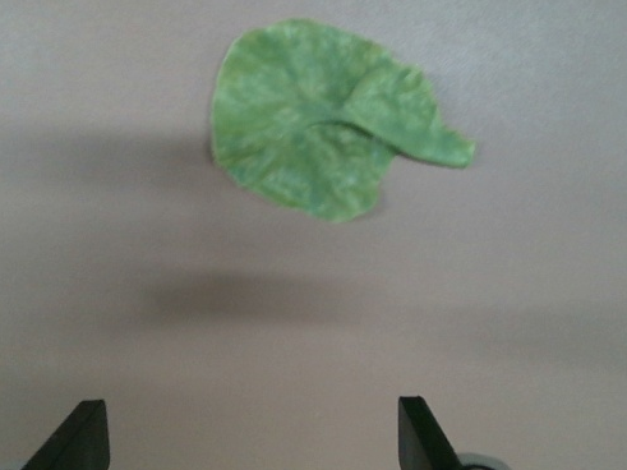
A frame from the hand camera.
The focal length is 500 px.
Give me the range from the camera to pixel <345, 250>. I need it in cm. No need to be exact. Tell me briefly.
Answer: 30 cm, roughly.
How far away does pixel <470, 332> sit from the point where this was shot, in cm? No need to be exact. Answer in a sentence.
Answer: The depth is 31 cm.
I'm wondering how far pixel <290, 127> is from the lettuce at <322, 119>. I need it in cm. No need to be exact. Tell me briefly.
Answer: Estimated: 2 cm.
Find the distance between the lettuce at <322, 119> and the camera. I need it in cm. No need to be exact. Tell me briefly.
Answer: 28 cm, roughly.
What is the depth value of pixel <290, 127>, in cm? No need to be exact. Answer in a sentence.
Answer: Its depth is about 28 cm.
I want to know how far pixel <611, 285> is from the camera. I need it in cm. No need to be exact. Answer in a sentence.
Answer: I'd estimate 30 cm.
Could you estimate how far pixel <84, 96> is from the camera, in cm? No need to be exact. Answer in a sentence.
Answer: Pixel <84, 96> sits about 28 cm away.
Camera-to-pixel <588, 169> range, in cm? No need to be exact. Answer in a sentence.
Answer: It's 29 cm away.
